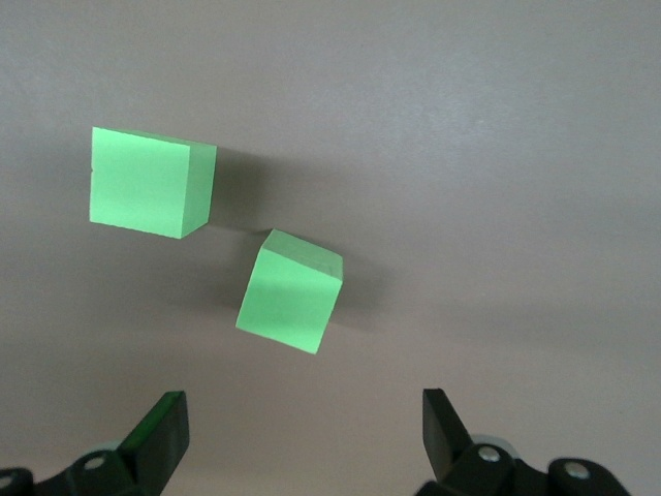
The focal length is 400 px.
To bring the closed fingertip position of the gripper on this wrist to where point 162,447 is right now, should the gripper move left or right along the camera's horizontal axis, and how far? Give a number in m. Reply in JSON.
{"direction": "left", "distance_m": 0.044}

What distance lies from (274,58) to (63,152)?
0.178 meters

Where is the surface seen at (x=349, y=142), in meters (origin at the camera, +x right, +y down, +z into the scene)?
(0.012, -0.080, 0.298)

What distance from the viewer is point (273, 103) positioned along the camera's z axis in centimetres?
29.2

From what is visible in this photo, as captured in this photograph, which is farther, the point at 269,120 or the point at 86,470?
the point at 269,120

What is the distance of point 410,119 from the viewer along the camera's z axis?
29.3 cm

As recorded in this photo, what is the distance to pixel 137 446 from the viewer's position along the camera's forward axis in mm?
113

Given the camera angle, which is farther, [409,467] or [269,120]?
[409,467]

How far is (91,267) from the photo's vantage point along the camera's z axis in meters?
0.329

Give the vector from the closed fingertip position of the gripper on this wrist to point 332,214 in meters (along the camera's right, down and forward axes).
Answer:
(0.010, -0.087, 0.149)

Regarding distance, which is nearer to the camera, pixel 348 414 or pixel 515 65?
pixel 515 65

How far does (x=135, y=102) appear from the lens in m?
0.294

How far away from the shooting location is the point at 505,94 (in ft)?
0.938

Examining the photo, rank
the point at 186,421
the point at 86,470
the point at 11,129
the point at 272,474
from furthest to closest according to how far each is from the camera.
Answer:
1. the point at 272,474
2. the point at 11,129
3. the point at 186,421
4. the point at 86,470

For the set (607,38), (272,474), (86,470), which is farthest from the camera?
(272,474)

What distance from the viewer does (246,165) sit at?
30.5 centimetres

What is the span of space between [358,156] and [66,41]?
0.740 feet

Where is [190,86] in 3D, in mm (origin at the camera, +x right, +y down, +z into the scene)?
(-104, -119, 290)

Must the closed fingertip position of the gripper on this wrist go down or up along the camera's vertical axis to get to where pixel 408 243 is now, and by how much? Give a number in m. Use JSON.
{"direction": "up", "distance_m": 0.065}

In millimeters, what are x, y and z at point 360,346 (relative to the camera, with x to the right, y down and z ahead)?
(24, 83, 342)

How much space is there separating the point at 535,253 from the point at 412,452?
0.692 ft

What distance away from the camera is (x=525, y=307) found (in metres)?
0.329

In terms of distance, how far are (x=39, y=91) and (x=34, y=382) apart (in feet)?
0.831

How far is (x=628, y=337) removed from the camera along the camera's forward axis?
13.12 inches

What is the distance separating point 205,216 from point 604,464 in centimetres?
42.1

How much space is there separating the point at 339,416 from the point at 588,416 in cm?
22.3

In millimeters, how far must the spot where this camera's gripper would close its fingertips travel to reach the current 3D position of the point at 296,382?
199
